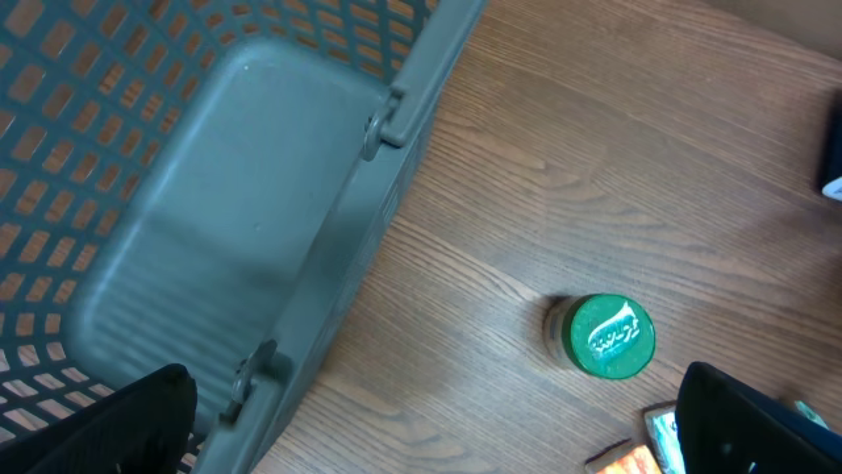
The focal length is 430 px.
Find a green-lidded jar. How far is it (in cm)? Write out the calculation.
Pixel: (597, 324)
Endpoints: (599, 294), (599, 377)
Size in the image = 377 - 294 = 83 px
True size ~ 6.2 cm
Distance from the camera = focal length * true size / size in the image = 430 * 6.2 / 83 = 32.1 cm
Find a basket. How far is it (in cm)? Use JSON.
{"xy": [217, 123], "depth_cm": 44.2}
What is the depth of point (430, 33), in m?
0.160
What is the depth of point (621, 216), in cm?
42.8
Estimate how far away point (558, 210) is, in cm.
43.0
